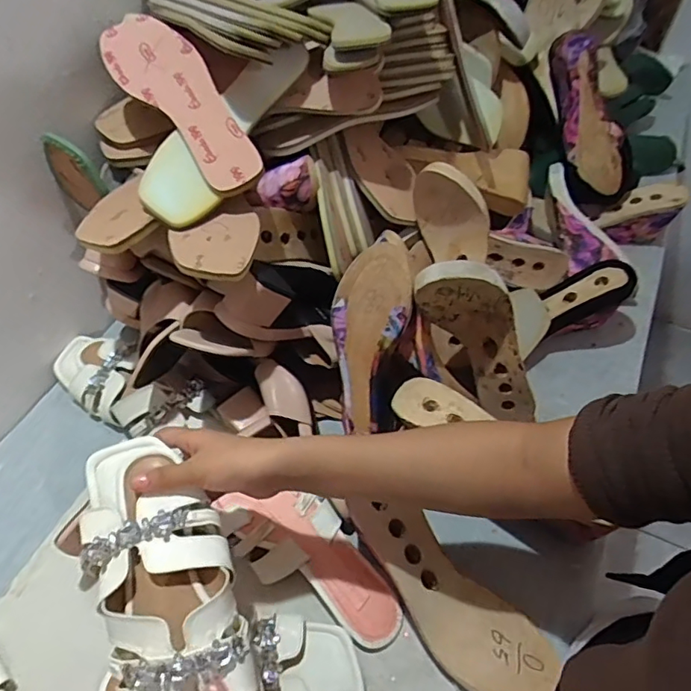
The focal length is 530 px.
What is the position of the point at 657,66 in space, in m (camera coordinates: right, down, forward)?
(0.623, -0.556, 1.066)

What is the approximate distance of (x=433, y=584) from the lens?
1.657 ft

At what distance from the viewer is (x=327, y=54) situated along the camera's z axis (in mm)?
533

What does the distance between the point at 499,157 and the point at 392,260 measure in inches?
11.32

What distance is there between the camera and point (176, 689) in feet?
1.203

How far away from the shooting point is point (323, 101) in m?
0.565

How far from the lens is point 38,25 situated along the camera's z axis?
0.537m

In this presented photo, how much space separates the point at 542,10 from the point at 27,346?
0.839m

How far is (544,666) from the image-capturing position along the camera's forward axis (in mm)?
469

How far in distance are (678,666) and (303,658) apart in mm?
333

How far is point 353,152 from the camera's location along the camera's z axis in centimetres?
64.4

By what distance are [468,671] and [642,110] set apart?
0.956 meters

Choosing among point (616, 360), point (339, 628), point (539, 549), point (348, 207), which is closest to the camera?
point (339, 628)

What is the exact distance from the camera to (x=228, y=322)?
537 millimetres

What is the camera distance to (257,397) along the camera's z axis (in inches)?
23.61

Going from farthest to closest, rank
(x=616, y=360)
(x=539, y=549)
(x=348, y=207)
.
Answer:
1. (x=616, y=360)
2. (x=348, y=207)
3. (x=539, y=549)

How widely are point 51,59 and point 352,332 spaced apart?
0.424 metres

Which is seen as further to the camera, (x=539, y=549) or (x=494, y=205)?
(x=494, y=205)

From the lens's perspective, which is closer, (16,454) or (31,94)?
(31,94)

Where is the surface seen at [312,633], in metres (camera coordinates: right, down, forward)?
(-0.032, 0.275, 0.508)

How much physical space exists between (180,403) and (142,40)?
0.394 metres

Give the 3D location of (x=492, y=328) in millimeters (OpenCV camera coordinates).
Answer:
(161, -18, 583)

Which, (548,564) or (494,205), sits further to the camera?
(494,205)
